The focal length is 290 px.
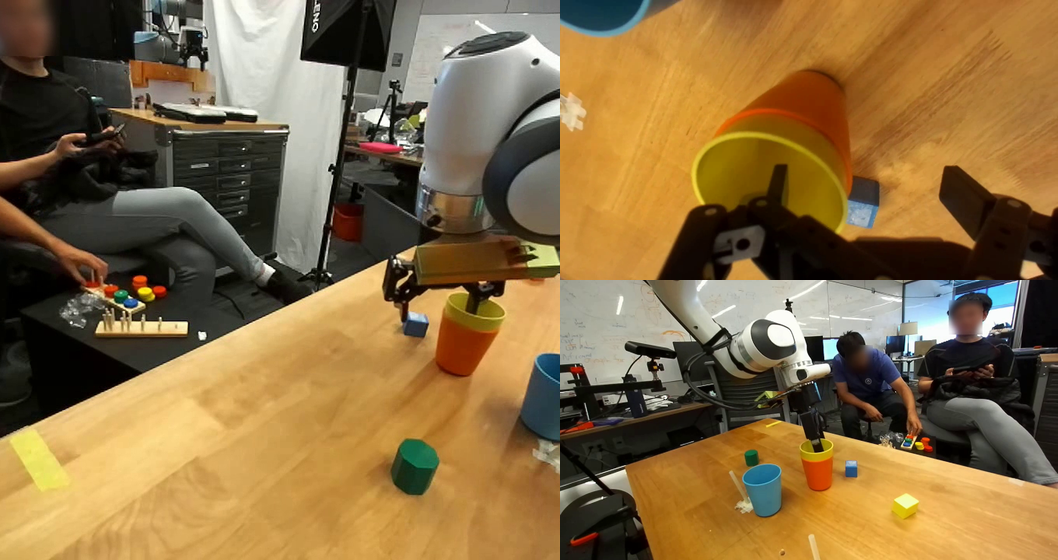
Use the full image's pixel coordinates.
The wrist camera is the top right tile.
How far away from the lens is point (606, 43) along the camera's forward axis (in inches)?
8.96

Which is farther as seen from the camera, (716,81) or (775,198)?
(716,81)

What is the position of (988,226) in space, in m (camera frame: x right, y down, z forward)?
(0.059, 0.028, 0.094)

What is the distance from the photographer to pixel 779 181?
0.442ft

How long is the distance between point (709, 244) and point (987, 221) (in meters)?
0.092

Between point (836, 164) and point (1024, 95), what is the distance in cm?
14.5

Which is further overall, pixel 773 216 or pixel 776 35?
pixel 776 35

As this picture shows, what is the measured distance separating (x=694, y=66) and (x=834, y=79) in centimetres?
11.0

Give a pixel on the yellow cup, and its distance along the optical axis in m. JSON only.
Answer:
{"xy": [735, 167], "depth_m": 0.181}

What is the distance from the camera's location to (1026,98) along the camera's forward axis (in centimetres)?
18.6

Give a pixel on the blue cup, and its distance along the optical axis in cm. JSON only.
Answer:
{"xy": [599, 13], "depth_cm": 13.9}

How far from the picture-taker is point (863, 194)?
235mm

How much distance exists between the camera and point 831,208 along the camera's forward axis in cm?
15.3

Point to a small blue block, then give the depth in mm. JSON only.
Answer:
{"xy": [863, 202], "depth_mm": 227}

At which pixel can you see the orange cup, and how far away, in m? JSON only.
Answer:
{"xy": [809, 97], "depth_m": 0.157}

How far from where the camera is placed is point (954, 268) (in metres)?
0.083

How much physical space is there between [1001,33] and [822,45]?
10.8cm

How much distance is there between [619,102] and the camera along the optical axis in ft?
0.850

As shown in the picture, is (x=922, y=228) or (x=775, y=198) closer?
(x=775, y=198)

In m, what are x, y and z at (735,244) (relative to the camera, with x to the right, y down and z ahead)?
(-0.030, 0.040, 0.113)

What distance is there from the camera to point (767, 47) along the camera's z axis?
7.99 inches
